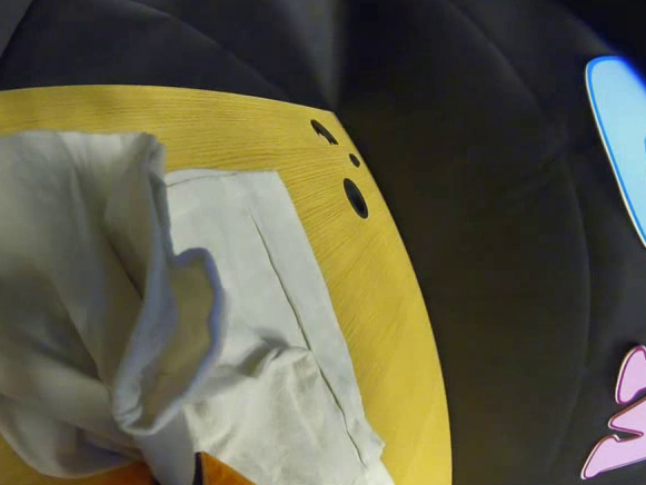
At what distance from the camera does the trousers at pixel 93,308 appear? approximately 9.3cm
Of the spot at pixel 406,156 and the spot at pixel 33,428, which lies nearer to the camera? the spot at pixel 33,428
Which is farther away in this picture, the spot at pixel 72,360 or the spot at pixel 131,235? the spot at pixel 131,235
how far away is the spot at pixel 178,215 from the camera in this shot approximately 15.4cm
